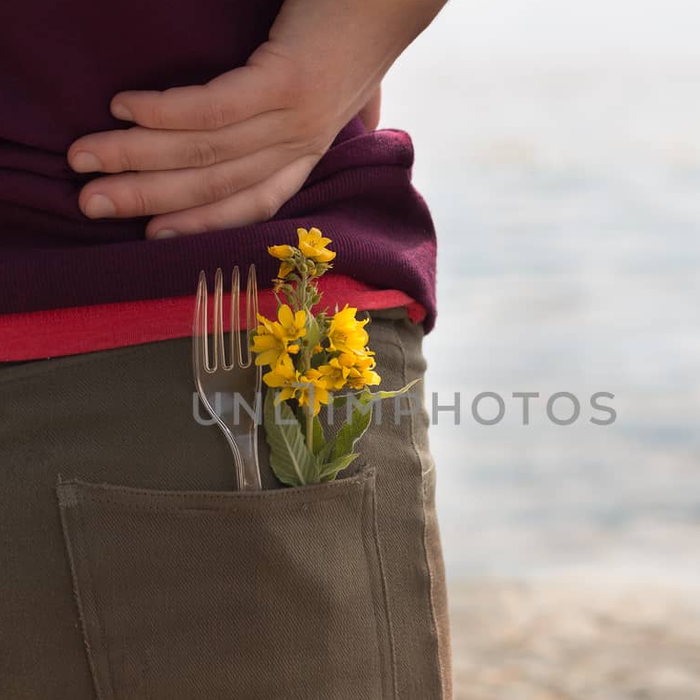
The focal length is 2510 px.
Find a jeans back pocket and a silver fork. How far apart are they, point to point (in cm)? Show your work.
Jeans back pocket: at (235, 647), depth: about 98.0 cm
Silver fork: at (231, 369), depth: about 99.8 cm
Difference in the image plane: about 10.9 cm
Depth difference = 99.8 - 98.0 = 1.8 cm
Straight-line distance = sqrt(difference in the image plane^2 + depth difference^2) = sqrt(10.9^2 + 1.8^2) = 11.0 cm
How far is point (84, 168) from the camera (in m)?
1.001
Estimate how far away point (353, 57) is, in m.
1.040
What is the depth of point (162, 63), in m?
1.016
